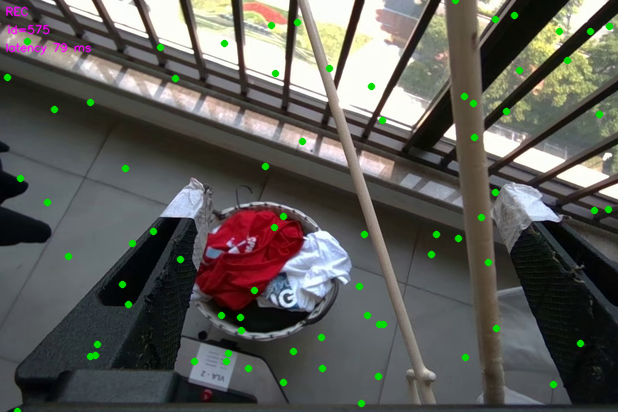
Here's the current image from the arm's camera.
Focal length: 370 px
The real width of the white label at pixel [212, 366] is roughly 0.10 m.
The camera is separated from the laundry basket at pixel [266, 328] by 0.93 m.
